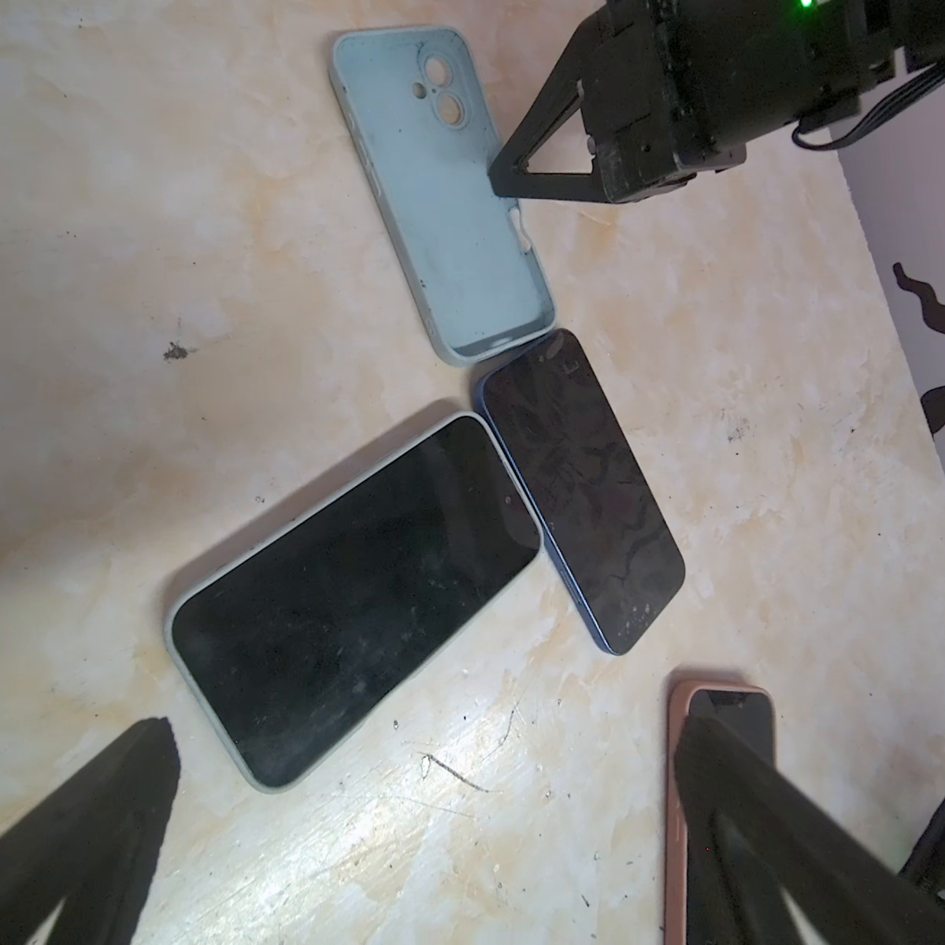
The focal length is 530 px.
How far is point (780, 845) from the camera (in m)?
0.070
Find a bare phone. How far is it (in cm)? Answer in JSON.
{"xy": [582, 498], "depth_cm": 26.3}
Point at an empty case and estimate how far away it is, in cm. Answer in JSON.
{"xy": [444, 206], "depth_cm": 26.1}
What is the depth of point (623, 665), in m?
0.272
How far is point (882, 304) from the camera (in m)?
0.468
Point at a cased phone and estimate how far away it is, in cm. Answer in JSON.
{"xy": [353, 596], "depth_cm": 20.4}
